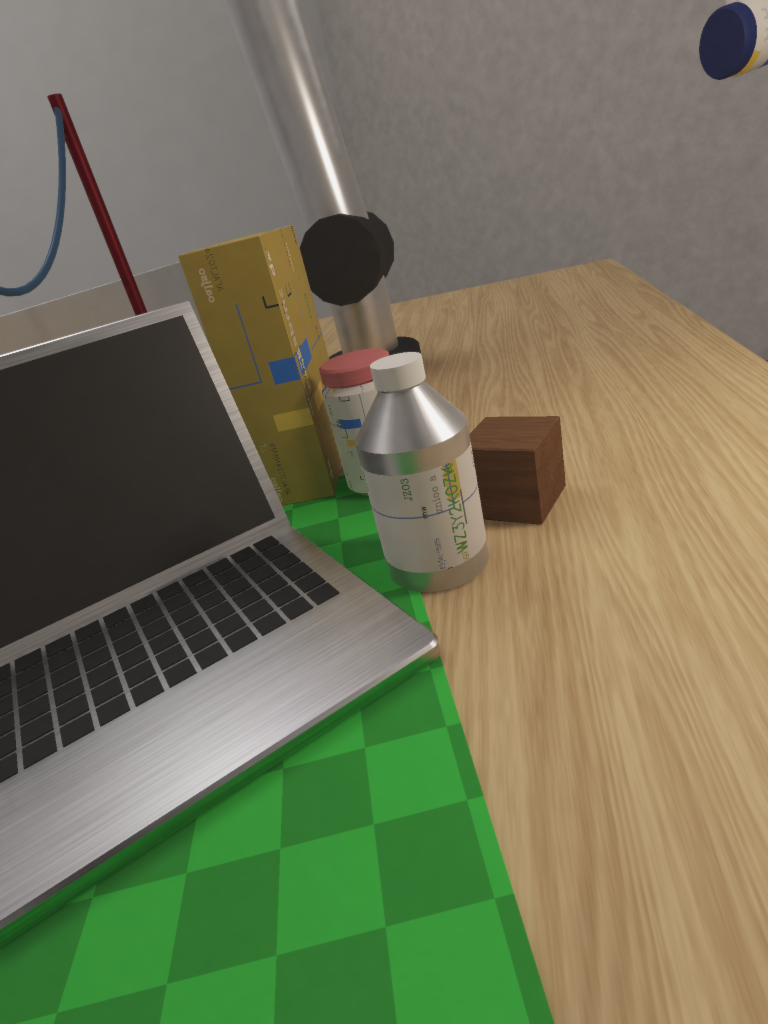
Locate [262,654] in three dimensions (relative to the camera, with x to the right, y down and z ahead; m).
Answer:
(-0.069, 0.081, 0.336)

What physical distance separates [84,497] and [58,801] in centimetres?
20.5

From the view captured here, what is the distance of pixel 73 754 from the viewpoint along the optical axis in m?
0.300

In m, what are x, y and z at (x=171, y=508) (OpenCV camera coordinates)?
(-0.155, -0.003, 0.434)

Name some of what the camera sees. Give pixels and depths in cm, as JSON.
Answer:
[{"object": "cube", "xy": [518, 467], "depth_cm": 40.1}, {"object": "jar", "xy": [735, 39], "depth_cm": 59.1}]

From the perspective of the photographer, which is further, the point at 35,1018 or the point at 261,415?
the point at 261,415

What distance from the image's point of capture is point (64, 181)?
25.11 inches

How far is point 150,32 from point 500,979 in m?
4.184

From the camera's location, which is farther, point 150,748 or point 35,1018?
point 150,748

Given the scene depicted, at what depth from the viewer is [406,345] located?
82.9cm

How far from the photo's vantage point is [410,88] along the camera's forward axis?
3.653m

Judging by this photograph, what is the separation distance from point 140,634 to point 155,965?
202 millimetres

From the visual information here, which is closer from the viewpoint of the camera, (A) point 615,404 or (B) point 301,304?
(B) point 301,304

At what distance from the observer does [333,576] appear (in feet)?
1.283

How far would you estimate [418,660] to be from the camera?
31.0 centimetres

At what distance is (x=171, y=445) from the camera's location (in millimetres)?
435

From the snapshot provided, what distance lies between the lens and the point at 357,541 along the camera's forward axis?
0.449 m

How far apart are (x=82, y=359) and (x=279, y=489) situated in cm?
18.4
